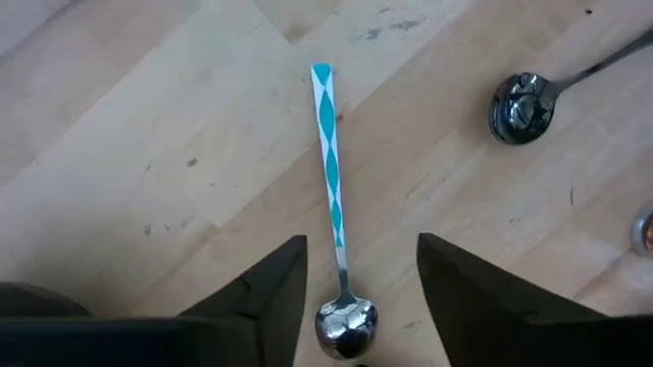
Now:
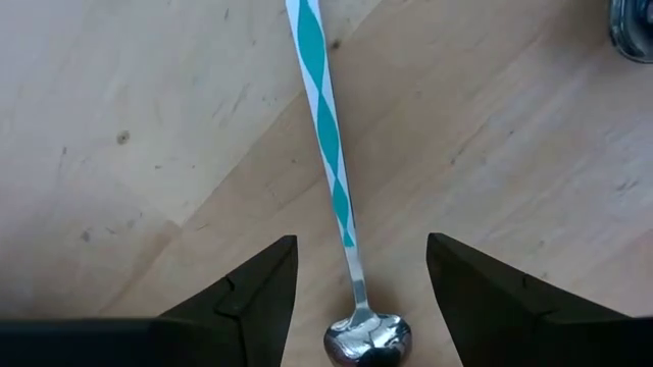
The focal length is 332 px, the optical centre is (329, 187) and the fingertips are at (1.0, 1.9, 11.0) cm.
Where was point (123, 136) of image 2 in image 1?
[192, 161]
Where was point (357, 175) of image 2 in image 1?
[346, 201]
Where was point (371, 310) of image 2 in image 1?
[351, 295]
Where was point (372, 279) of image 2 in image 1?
[353, 274]
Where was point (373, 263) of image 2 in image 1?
[353, 263]
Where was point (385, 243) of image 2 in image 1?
[361, 249]
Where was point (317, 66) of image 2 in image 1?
[329, 129]
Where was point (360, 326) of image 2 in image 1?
[341, 310]
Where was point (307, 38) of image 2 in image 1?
[324, 112]
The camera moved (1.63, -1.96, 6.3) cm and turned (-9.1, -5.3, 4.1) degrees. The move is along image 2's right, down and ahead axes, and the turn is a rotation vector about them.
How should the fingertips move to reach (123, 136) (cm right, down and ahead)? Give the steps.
Match in image 1: (192, 161)
Lens distortion: small
Without the rotation = (192, 161) rotated by (9.1, 5.3, -4.1) degrees = (221, 117)
Shift in x = 221 - 123 = 98 px
Pixels from centre = 221 - 329 = -108 px
Depth = (focal length * move right - pixels from centre * move ahead) / shift = (332 * 1.63 - (-108) * 6.3) / 98 = (541.16 - (-680.4)) / 98 = 1221.56 / 98 = 12.5 cm
Right of the camera = (x - centre x) * depth / focal length = (123 - 329) * 12.5 / 332 = -7.8 cm
Down from the camera = (y - centre y) * depth / focal length = (136 - 187) * 12.5 / 332 = -1.9 cm
Offset = (right, down, depth) - fingertips = (-7.8, -1.9, 12.5) - (1.0, 1.9, 11.0) = (-8.8, -3.8, 1.5) cm
Between the fingers? no
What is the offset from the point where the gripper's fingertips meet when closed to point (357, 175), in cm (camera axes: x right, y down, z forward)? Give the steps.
Match in image 1: (346, 201)
Lens distortion: small
Without the rotation = (346, 201) rotated by (9.1, 5.3, -4.1) degrees = (376, 146)
Shift in y = 146 - 175 = -29 px
Pixels from centre = 146 - 187 = -41 px
Depth = (focal length * move down - pixels from centre * move ahead) / shift = (332 * (-1.96) - (-41) * 6.3) / (-29) = (-650.72 - (-258.3)) / (-29) = -392.42 / (-29) = 13.5 cm
Right of the camera = (x - centre x) * depth / focal length = (357 - 329) * 13.5 / 332 = 1.1 cm
Down from the camera = (y - centre y) * depth / focal length = (175 - 187) * 13.5 / 332 = -0.5 cm
Offset = (right, down, depth) - fingertips = (1.1, -0.5, 13.5) - (1.0, 1.9, 11.0) = (0.1, -2.4, 2.5) cm
Between the fingers? no
